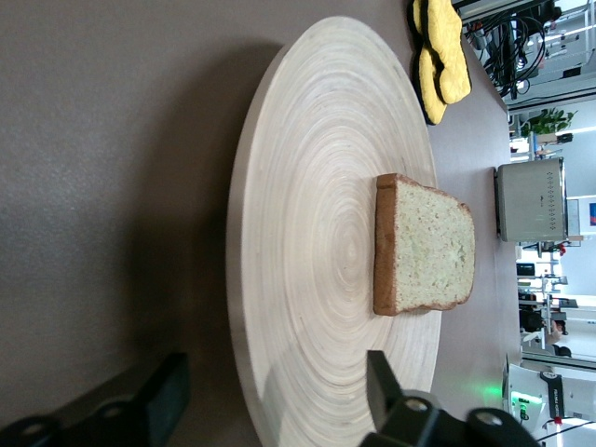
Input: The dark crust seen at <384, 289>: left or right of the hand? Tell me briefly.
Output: In this image, the dark crust seen at <384, 289> sits on the gripper's right.
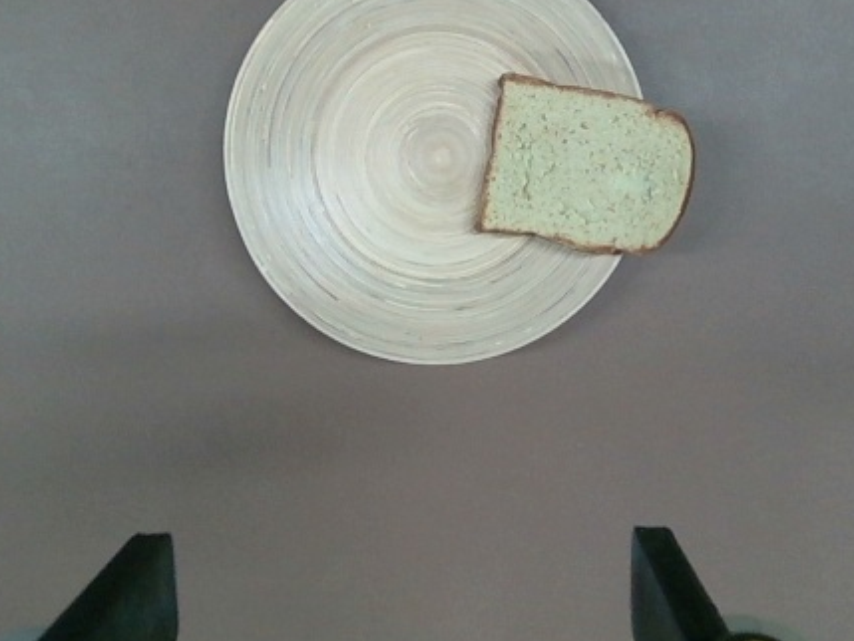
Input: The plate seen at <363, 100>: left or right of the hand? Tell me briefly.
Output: In this image, the plate seen at <363, 100> sits on the gripper's left.
